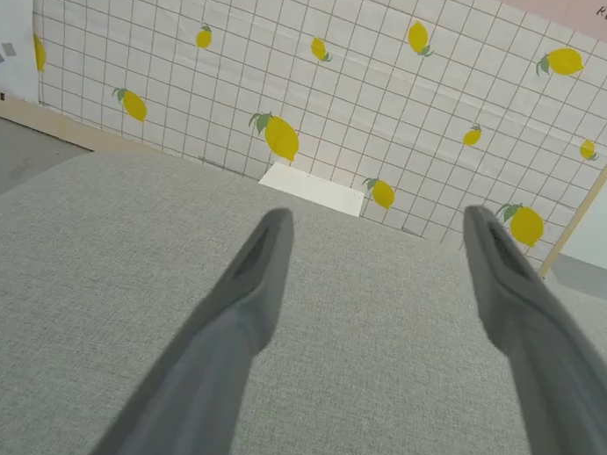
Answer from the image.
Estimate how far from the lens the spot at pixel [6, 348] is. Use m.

0.261 m

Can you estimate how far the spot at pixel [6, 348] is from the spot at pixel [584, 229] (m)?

1.237 m

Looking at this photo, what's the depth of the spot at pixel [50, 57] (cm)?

101.0 cm

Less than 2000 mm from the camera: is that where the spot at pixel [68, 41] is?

yes

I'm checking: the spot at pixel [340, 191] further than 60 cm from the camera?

yes

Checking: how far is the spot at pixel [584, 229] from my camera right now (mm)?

1075 mm

